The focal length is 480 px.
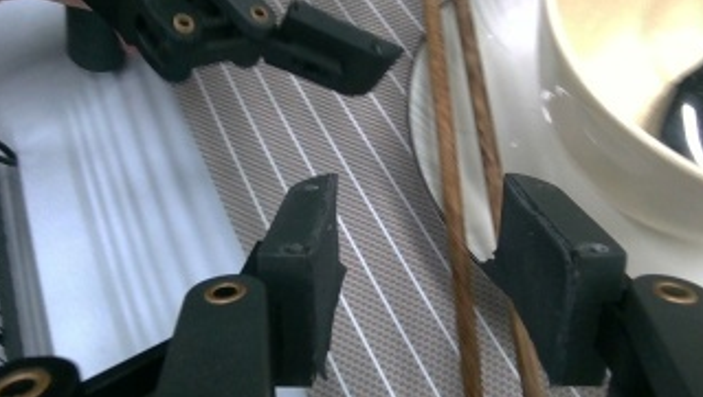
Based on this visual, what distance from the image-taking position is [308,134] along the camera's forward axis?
0.667 feet

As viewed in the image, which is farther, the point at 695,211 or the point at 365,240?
the point at 365,240

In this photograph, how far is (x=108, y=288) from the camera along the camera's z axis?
7.35 inches

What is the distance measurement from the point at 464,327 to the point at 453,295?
0.46 inches

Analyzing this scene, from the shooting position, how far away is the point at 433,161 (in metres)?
0.162

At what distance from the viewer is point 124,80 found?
23.0 centimetres

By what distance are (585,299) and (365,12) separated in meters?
0.195

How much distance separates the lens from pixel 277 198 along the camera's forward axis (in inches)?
7.58

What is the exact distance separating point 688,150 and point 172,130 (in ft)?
0.642

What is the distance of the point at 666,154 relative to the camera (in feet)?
0.325

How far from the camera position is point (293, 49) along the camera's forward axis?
145mm

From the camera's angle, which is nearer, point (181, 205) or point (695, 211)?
point (695, 211)

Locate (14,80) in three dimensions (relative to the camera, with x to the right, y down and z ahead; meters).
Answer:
(-0.163, -0.058, 0.239)

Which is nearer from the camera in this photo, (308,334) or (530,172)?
(308,334)

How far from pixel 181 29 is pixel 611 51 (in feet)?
0.500

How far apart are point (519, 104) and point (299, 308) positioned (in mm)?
145

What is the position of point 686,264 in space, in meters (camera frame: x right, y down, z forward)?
(0.112, 0.022, 0.152)

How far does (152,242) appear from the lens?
19.2 cm

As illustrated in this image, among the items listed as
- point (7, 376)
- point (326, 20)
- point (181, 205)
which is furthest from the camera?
point (181, 205)

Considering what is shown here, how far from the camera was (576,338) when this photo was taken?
0.227 feet

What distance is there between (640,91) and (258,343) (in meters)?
0.174

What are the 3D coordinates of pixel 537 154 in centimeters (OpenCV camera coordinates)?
(7.0, -1.7, 17.6)

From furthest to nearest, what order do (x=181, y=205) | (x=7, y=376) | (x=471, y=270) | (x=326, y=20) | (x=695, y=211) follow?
(x=181, y=205), (x=471, y=270), (x=326, y=20), (x=695, y=211), (x=7, y=376)
